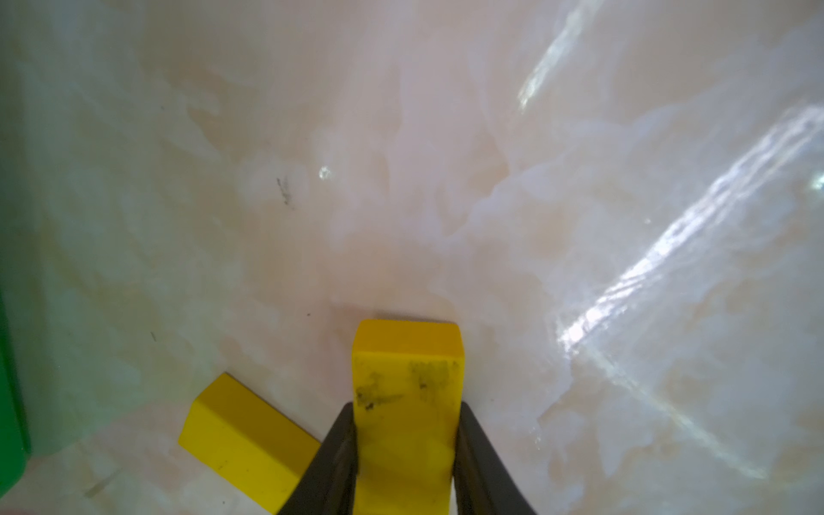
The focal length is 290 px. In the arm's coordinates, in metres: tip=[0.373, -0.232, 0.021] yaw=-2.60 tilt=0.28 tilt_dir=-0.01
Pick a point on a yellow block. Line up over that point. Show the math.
Yellow block: pixel (408, 357)
Spot straight below the gripper: (407, 415)
Error right in the image: about 0.002 m
Error up in the image: about 0.029 m
Image right, in the arm's axes = (cos(yaw), sin(yaw)) = (cos(-2.60), sin(-2.60)) = (-0.857, -0.516)
Image up, in the arm's axes = (-sin(yaw), cos(yaw)) = (0.516, -0.857)
Move = error right * image right + error up * image up = 0.002 * (-0.857, -0.516) + 0.029 * (0.516, -0.857) = (0.013, -0.026) m
Target = tip + move = (0.373, -0.232) + (0.013, -0.026) = (0.386, -0.258) m
Distance to move = sqrt(0.013^2 + (-0.026)^2) = 0.029 m
Lined up before the move (within 0.02 m)? 0.029 >= 0.02, so no
